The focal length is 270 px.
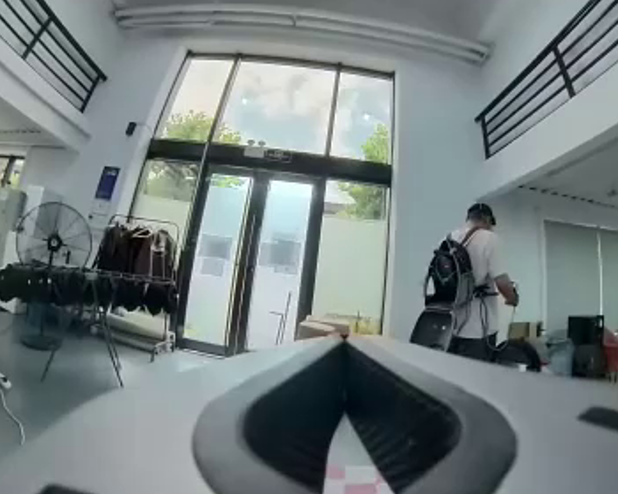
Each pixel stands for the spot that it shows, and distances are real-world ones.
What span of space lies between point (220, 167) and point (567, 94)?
4.254 metres

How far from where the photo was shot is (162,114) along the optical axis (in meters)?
3.525

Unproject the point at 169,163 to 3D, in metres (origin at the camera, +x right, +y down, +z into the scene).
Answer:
(-2.030, -1.129, 3.512)

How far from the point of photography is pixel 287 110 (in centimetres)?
355.8

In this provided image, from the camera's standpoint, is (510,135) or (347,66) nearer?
(510,135)

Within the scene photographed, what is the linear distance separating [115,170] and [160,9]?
8.745 feet

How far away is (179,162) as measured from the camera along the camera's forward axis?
350.4cm

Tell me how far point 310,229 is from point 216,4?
3.671 metres

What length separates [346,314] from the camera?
3278mm

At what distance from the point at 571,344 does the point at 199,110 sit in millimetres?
6061

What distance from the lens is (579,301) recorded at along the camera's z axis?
2996 mm

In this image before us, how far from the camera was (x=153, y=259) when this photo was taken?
284.5 centimetres

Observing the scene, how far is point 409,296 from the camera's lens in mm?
3083

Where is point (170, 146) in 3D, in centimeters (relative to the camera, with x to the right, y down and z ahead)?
(-201.4, -137.9, 346.2)

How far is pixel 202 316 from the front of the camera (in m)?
3.308

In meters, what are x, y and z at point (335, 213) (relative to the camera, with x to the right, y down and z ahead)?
(0.341, -0.432, 3.408)

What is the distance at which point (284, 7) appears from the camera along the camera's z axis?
2.928 m

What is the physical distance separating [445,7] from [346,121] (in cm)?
280.9

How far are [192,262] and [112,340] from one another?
1.396m
